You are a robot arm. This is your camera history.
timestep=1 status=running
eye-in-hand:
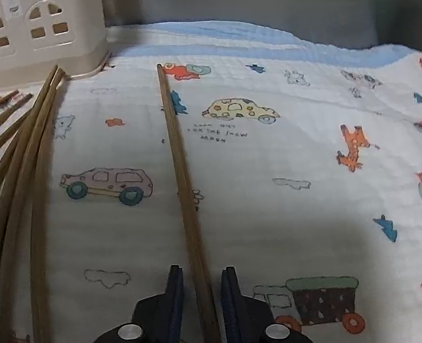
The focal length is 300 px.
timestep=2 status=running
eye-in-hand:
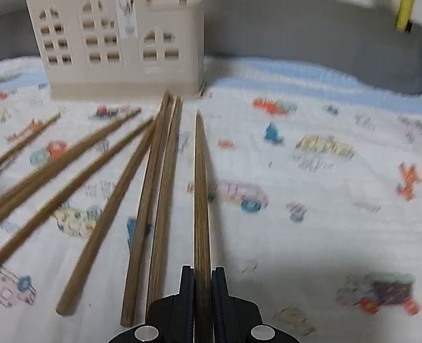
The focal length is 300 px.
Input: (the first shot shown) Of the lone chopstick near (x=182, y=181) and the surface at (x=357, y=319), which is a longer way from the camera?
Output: the lone chopstick near (x=182, y=181)
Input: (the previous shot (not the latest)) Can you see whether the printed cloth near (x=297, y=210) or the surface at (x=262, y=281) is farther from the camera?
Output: the printed cloth near (x=297, y=210)
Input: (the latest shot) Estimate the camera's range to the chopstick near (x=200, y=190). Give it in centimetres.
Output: 19.5 cm
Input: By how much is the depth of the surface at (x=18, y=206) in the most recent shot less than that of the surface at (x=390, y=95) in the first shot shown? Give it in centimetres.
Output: 5.8 cm
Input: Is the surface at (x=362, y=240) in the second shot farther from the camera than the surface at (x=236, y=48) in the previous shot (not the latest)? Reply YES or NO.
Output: NO
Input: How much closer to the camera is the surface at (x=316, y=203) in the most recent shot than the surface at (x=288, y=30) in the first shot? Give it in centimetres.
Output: 13.7 cm
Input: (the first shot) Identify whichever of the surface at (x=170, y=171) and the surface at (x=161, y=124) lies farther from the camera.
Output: the surface at (x=161, y=124)
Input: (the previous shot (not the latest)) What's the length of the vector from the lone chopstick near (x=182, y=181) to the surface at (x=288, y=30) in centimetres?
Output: 28.1 cm
